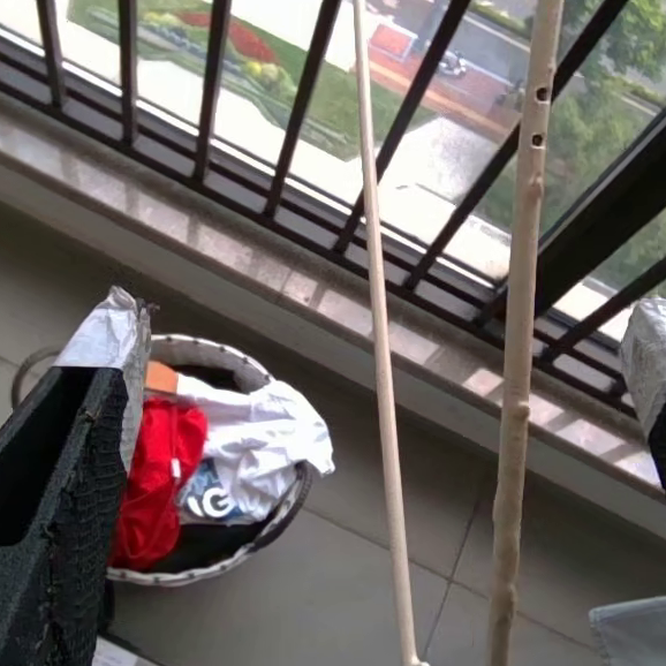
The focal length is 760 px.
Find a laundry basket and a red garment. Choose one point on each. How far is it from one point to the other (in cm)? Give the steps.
Laundry basket: at (182, 579), depth ≈ 95.5 cm
Red garment: at (152, 481), depth ≈ 91.7 cm
Offset in the image plane ≈ 13.5 cm
Depth offset = 95.5 − 91.7 = 3.8 cm
Straight-line distance = √(offset in the image plane² + depth offset²) = √(13.5² + 3.8²) = 14.0 cm
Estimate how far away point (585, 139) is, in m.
0.863
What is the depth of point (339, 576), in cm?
132.2
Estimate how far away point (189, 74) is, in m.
1.046
